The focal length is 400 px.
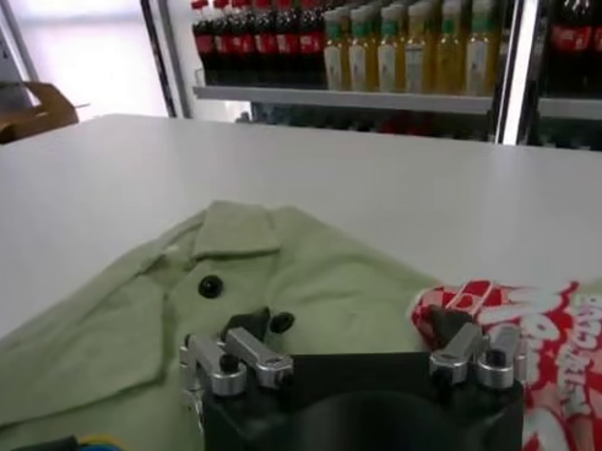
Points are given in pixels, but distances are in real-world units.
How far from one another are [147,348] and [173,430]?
0.189ft

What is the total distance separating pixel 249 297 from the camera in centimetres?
26.6

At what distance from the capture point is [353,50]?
39.65 inches

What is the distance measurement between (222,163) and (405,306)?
1.024ft

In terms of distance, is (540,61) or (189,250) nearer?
(189,250)

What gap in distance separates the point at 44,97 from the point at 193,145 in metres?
2.50

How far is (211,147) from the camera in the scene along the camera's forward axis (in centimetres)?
53.5

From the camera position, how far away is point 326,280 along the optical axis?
0.27 metres

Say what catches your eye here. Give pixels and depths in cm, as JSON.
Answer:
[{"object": "shirt", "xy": [249, 282], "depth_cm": 28.0}]

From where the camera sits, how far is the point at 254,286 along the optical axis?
0.905 ft

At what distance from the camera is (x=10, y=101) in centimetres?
262.9

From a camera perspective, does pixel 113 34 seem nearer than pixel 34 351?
No

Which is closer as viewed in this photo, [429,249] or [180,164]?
[429,249]

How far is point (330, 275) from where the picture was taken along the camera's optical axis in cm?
27.6

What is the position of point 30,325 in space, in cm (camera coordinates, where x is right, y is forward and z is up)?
(-17.0, 26.8, -6.3)

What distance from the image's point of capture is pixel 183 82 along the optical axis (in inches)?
82.85

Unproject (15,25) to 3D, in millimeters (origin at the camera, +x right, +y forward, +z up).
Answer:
(-1638, 2473, 1155)

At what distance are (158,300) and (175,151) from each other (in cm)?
31.0
